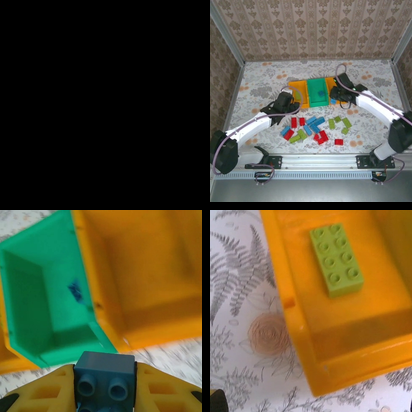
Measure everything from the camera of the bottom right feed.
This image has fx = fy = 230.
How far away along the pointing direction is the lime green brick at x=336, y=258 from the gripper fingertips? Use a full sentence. The axial distance from the jaws to the lime green brick at x=336, y=258 is 0.136 meters.
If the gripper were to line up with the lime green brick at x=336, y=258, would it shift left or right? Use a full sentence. The side of the gripper that the lime green brick at x=336, y=258 is on is the right.
